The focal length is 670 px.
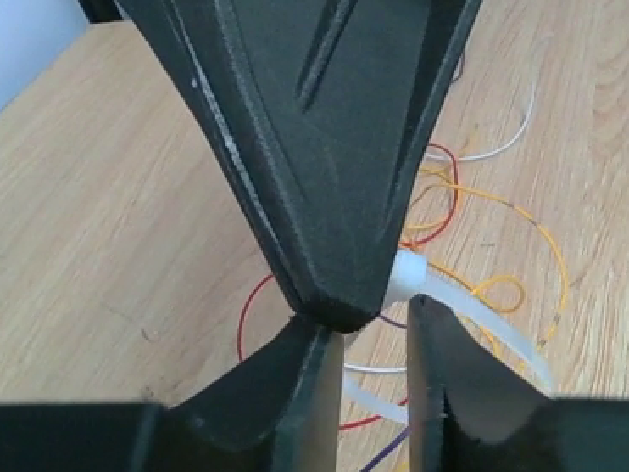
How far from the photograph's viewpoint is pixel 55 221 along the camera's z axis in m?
0.53

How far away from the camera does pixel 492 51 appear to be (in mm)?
523

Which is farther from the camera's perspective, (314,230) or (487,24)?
(487,24)

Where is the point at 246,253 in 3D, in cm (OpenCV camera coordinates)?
(-4.3, 1.2, 43.9)

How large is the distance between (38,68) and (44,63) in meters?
0.01

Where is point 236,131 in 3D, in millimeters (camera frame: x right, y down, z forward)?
(-13, -18, 113)

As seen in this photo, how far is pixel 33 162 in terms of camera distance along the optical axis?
1.992ft

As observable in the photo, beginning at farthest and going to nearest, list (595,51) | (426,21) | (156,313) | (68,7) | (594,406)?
(68,7) → (595,51) → (156,313) → (426,21) → (594,406)

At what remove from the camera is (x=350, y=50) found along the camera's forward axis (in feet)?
0.40

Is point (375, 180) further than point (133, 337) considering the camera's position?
No

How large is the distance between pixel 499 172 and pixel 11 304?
0.34 meters

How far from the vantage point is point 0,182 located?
0.60m

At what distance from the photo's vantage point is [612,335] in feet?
1.04

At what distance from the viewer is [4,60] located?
2.483ft

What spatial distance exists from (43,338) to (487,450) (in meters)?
0.44

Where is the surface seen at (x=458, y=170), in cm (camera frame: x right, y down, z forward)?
(9.6, -4.3, 43.5)

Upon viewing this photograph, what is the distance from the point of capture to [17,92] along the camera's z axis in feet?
2.53

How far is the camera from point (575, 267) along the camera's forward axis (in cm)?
35.2

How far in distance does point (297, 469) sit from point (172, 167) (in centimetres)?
48.5

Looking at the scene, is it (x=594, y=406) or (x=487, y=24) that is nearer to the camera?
(x=594, y=406)

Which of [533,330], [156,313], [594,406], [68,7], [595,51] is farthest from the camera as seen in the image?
[68,7]

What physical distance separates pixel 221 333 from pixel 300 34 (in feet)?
0.97

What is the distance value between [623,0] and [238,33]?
0.52m
